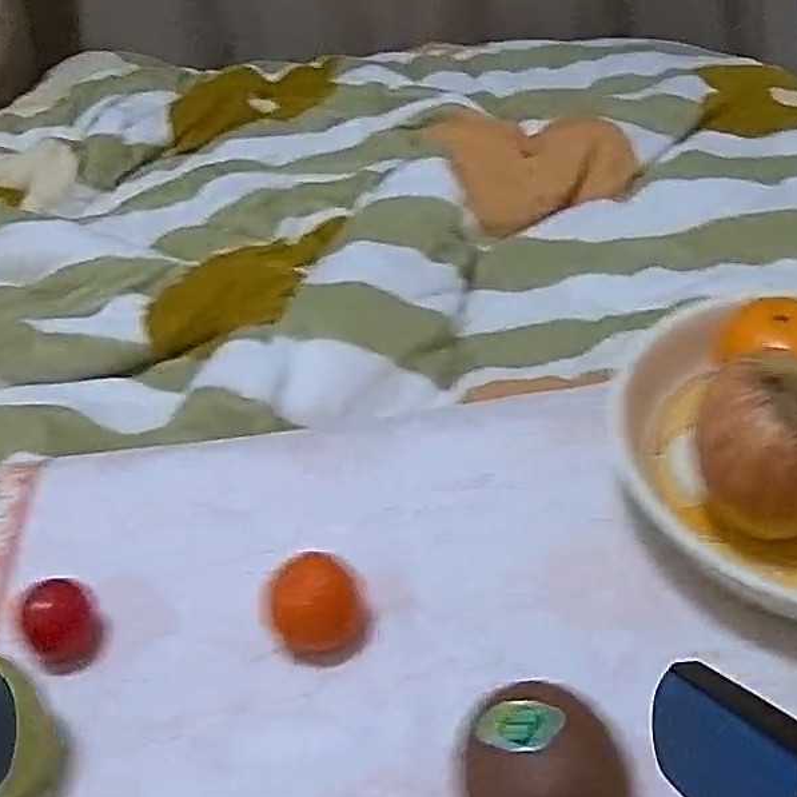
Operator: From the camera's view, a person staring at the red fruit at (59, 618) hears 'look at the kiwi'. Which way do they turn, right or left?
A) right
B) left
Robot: A
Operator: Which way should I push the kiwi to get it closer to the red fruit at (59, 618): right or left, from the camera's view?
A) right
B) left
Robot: B
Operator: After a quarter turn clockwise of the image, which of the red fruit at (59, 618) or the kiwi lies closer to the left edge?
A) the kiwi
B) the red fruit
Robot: A
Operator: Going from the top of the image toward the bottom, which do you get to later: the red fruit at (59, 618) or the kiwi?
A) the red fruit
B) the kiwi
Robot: B
